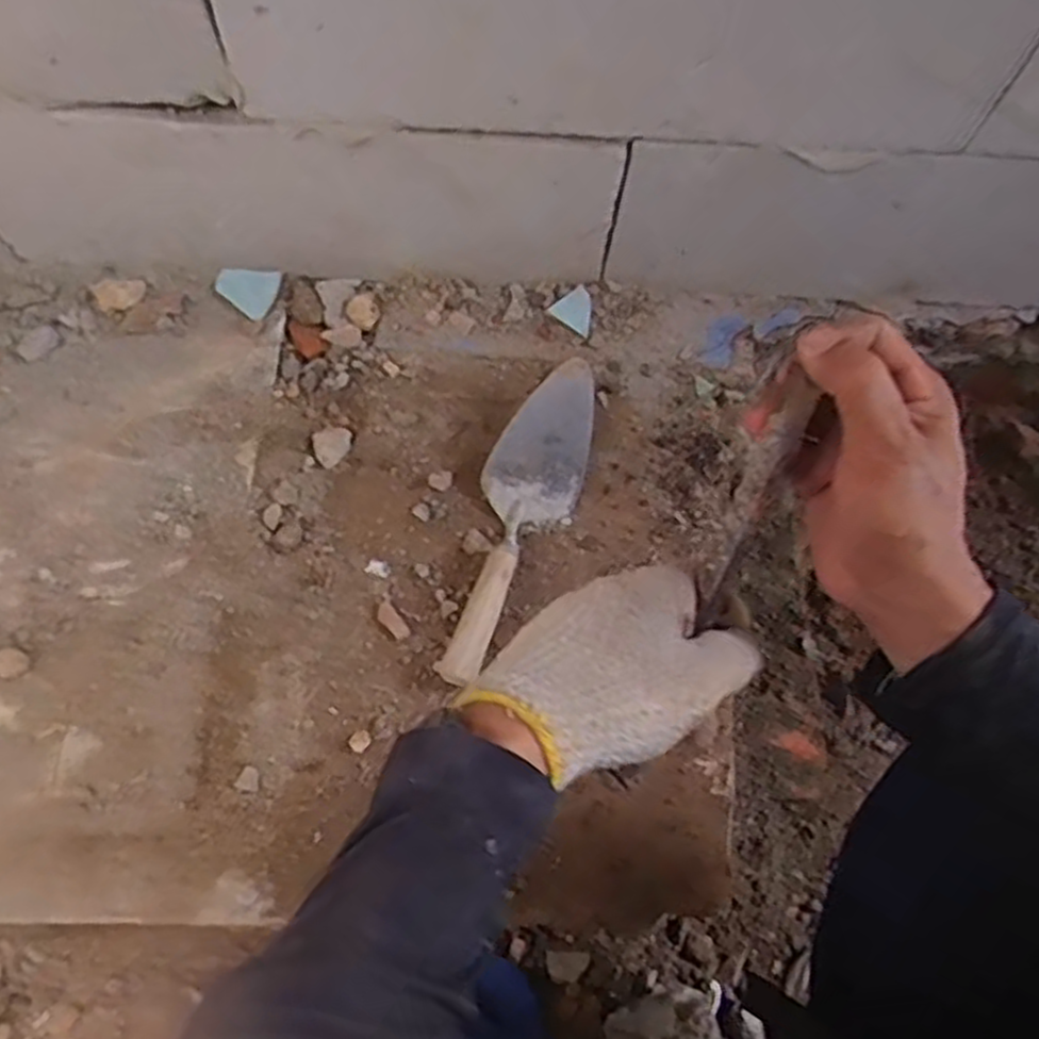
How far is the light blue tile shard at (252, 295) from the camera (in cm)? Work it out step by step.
Edge pixels: (213, 286), (280, 286)
Physical span ≈ 7.0 cm
Span in pixels = 280 − 213 = 67 px
Focal length ≈ 820 px
Depth = focal length × physical span / span in pixels = 820 × 7.0 / 67 = 85.7 cm
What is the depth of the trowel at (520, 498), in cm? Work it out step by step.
Edge pixels: (580, 358), (449, 684)
Physical span ≈ 32.1 cm
Span in pixels = √((580 − 449)² + (684 − 358)²) = 351 px
Depth = focal length × physical span / span in pixels = 820 × 32.1 / 351 = 75.0 cm
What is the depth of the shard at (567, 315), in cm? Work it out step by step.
Edge pixels: (548, 307), (589, 335)
Physical span ≈ 5.2 cm
Span in pixels = √((589 − 548)² + (335 − 307)²) = 50 px
Depth = focal length × physical span / span in pixels = 820 × 5.2 / 50 = 85.3 cm
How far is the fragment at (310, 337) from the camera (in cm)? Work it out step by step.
Edge pixels: (292, 320), (310, 360)
Physical span ≈ 4.6 cm
Span in pixels = √((310 − 292)² + (360 − 320)²) = 44 px
Depth = focal length × physical span / span in pixels = 820 × 4.6 / 44 = 85.7 cm
